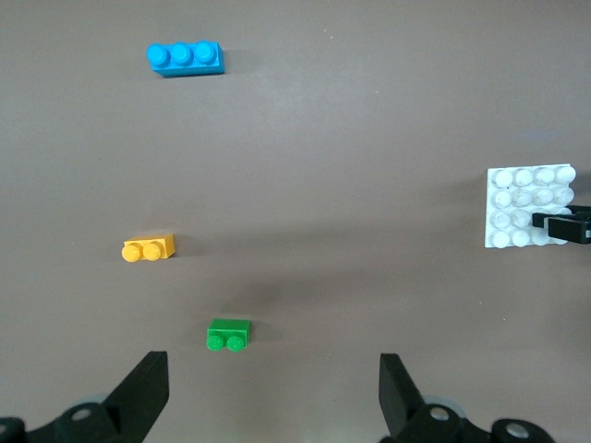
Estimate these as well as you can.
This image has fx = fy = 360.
Prompt: I want to know how far the spot at pixel <490, 413> is from the camera. Answer in mm. No need to be exact.
Response: 635 mm.

Prompt: Calculate the distance from the blue three-stud brick near <184, 58> to the spot at pixel <374, 191>. Answer in mm. No need to be exact.
Response: 332 mm.

Prompt: Give a pixel on the yellow block, and its distance along the optical axis in mm.
Response: <148, 249>, 526 mm

Prompt: Find the green two-stud brick. Give the pixel, then the depth in mm.
Response: <228, 335>, 561 mm

